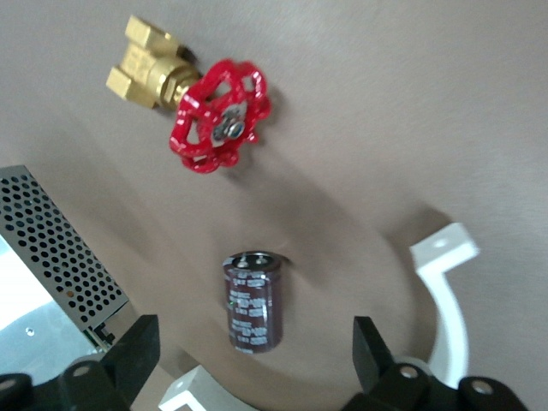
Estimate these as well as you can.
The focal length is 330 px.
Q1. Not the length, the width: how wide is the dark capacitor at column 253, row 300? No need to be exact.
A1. around 27 mm

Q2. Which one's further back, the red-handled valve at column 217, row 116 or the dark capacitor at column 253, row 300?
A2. the dark capacitor

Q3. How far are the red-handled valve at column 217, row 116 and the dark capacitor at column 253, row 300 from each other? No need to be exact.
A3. around 88 mm

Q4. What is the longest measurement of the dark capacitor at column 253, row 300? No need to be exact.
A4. around 52 mm

